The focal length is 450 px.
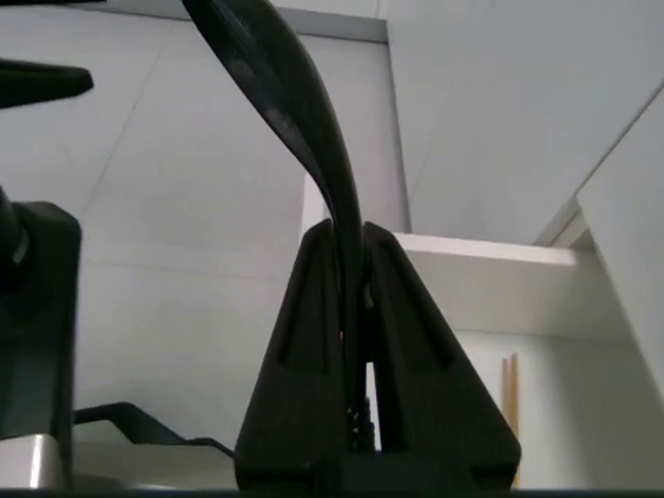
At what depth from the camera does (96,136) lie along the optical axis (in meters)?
1.196

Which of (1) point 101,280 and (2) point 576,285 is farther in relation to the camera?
(1) point 101,280

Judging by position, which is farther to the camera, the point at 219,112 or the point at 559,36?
the point at 219,112

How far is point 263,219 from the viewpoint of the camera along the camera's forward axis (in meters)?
1.028

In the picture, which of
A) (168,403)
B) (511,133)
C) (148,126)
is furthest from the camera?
(148,126)

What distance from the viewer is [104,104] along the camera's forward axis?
50.44 inches

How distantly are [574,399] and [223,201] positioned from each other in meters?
0.825

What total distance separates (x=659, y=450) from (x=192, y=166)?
1038 mm

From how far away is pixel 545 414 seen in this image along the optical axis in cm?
45.0

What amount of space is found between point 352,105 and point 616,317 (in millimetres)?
985

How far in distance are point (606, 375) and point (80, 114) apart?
1366 millimetres

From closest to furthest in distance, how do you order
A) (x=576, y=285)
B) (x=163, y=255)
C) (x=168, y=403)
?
(x=576, y=285) < (x=168, y=403) < (x=163, y=255)

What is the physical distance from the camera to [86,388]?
797 mm

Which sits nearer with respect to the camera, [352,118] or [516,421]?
[516,421]

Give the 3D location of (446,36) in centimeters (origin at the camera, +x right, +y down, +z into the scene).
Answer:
(23.1, -43.6, 93.0)

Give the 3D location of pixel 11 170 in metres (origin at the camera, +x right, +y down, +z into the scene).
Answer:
(-0.821, -0.200, 1.121)

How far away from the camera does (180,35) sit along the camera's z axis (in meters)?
1.495

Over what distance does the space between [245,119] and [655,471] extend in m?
1.124

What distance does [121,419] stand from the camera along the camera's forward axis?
56.3cm

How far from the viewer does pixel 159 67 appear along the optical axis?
138.7cm

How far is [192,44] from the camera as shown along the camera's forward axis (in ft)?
4.785

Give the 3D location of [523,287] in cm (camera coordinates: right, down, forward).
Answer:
(18.5, 3.7, 44.5)

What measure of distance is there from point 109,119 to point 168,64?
28.9 centimetres
